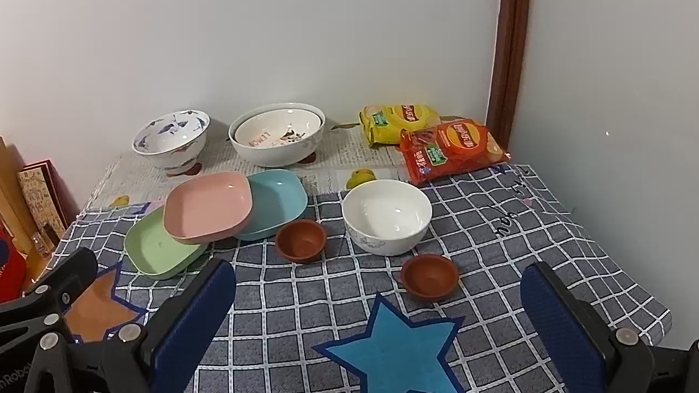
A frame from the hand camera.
<question>Can the hand, opened 200 mm, get around the white bowl at (388, 214)?
a: No
b: Yes</question>
<answer>b</answer>
